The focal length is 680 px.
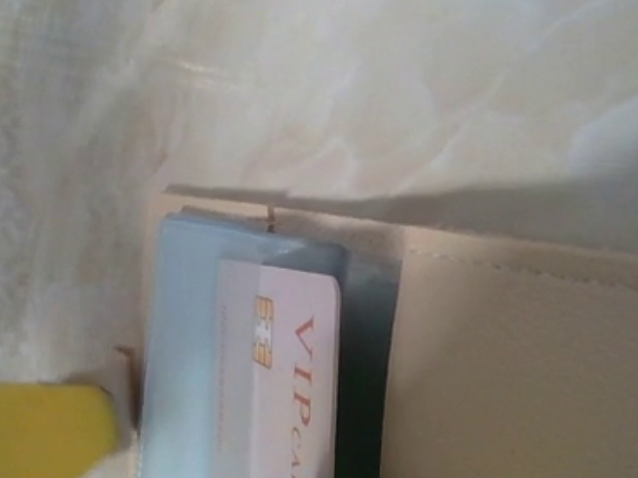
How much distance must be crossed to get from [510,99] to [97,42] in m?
0.178

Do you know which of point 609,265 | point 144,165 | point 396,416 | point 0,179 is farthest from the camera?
point 0,179

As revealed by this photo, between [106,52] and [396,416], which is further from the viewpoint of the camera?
[106,52]

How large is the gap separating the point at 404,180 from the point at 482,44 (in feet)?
0.075

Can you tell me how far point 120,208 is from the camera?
0.676 ft

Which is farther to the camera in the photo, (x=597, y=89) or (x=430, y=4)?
(x=430, y=4)

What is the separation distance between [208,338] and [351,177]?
0.160 ft

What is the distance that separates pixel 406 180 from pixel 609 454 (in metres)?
0.050

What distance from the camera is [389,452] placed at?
0.099 metres

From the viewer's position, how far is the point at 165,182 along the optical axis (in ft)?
0.591

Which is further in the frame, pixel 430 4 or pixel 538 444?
pixel 430 4

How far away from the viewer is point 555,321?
0.079m

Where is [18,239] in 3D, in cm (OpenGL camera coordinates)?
(-13.9, -0.1, -31.4)

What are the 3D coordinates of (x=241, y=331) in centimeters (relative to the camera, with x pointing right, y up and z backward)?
(-1.4, -1.7, -12.4)

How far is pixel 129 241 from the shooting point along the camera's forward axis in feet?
0.655

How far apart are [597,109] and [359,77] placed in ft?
0.151

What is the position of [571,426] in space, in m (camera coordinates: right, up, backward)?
(0.028, -0.021, -0.075)

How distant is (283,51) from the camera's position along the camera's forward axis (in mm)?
136

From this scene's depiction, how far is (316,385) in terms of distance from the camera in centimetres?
9.8

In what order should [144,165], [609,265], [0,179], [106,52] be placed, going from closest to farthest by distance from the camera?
[609,265]
[144,165]
[106,52]
[0,179]

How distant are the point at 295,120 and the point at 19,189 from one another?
0.742 ft

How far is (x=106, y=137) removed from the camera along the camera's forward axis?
0.219 meters

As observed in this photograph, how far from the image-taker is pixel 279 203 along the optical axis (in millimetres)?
135
